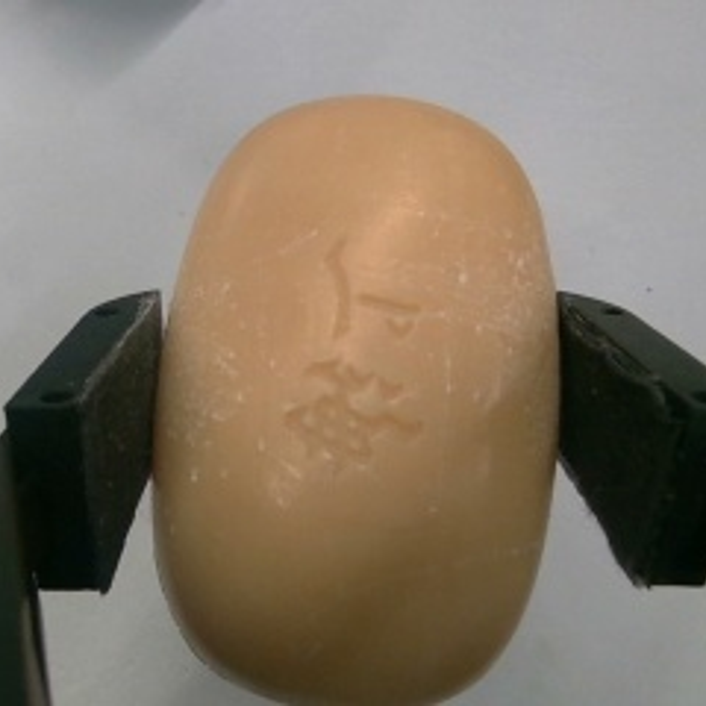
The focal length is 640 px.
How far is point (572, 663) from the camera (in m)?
0.165
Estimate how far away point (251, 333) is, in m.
0.086
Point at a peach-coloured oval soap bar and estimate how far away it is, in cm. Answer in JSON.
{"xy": [357, 407], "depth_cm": 7.9}
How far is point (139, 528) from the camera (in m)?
0.175
